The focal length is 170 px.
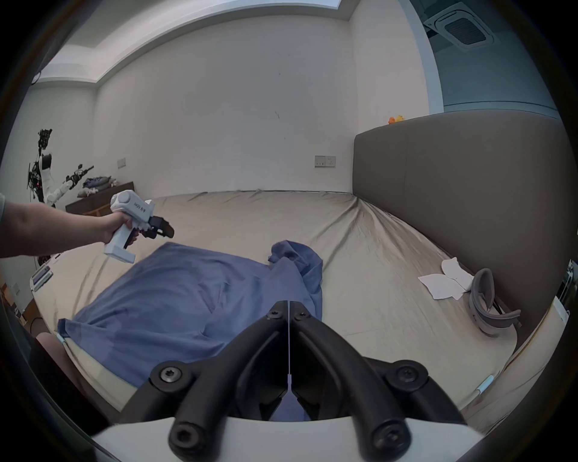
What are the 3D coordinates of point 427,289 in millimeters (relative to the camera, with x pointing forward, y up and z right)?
(311, -141, 339)

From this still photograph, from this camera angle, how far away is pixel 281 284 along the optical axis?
0.32 metres

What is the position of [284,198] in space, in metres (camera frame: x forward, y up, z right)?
(1.153, 0.228, -0.033)

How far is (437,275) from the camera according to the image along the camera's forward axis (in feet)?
1.12

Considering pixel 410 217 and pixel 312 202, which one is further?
pixel 312 202

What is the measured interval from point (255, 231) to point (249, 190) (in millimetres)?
890

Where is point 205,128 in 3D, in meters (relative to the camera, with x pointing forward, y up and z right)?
(1.186, 0.882, -0.723)

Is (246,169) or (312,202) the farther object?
(246,169)

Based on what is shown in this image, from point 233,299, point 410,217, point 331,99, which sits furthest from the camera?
point 331,99

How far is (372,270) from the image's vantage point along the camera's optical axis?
0.40 metres

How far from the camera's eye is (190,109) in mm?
1093

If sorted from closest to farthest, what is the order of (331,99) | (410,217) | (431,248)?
(431,248) < (410,217) < (331,99)

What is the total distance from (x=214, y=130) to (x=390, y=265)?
1536mm

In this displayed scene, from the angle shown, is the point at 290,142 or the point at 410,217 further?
the point at 290,142

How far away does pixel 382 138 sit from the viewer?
80.1 centimetres

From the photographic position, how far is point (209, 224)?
0.72 meters

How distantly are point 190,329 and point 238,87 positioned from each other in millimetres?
1617

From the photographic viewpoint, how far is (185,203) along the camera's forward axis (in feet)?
3.65

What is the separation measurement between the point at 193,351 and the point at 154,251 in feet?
1.46

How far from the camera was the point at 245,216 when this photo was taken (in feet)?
2.63

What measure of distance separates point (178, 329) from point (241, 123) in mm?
1446

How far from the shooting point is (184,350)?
0.18m

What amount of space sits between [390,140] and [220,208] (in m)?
1.03
